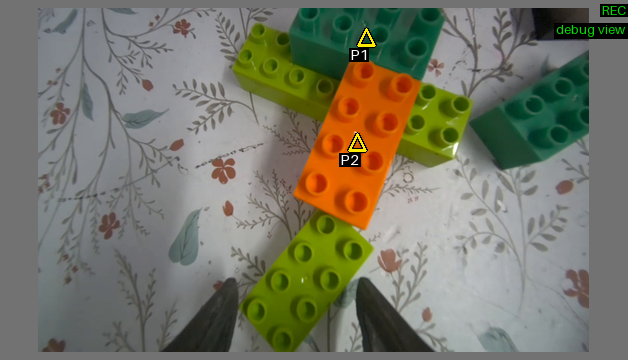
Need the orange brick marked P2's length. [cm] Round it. Roughly 6 cm.
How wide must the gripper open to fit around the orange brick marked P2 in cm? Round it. Roughly 3 cm.
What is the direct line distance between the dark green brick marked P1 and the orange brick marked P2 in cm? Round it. Roughly 5 cm.
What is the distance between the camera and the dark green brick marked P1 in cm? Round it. Roughly 9 cm.
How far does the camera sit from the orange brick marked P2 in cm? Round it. Roughly 8 cm.
